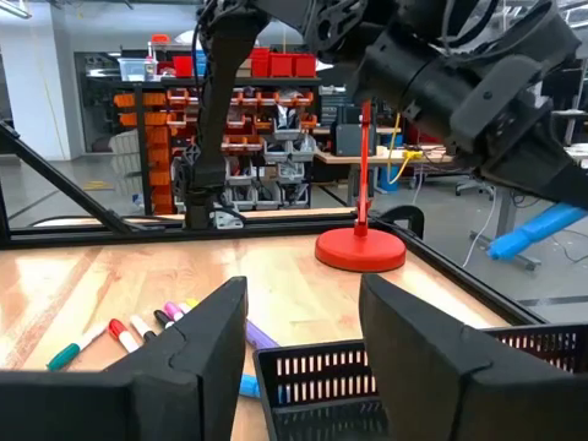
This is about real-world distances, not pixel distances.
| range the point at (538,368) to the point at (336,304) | 46.1 cm. |
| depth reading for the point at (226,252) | 67.5 cm. |
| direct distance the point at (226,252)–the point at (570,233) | 352.0 cm. |
